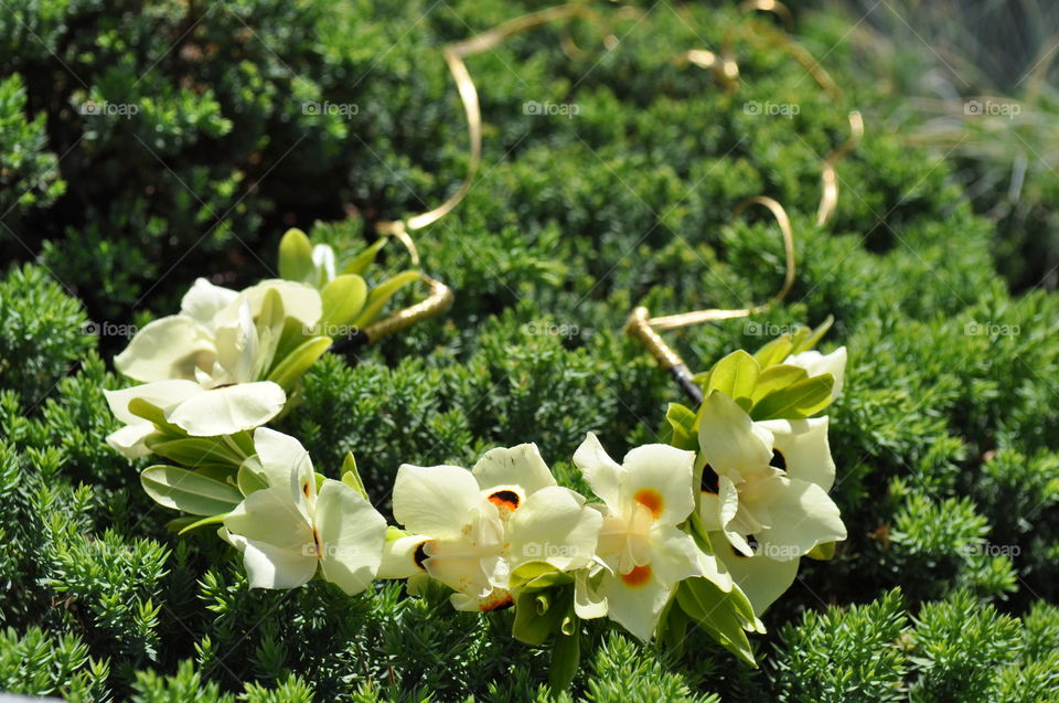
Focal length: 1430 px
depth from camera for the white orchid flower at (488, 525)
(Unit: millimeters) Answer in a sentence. The depth of the white orchid flower at (488, 525) is 406 mm.
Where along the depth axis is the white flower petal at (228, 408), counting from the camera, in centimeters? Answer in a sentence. The white flower petal at (228, 408) lies at roughly 42.6 cm from the camera.
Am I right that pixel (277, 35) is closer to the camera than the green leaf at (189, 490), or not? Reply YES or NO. NO
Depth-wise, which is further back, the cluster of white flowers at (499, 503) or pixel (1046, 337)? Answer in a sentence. Of the cluster of white flowers at (499, 503) and pixel (1046, 337), the camera is farther from pixel (1046, 337).
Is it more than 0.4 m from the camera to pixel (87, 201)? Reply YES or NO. YES
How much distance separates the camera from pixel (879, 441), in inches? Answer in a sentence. From the viewpoint of this photo, pixel (879, 441) is 19.7 in away.
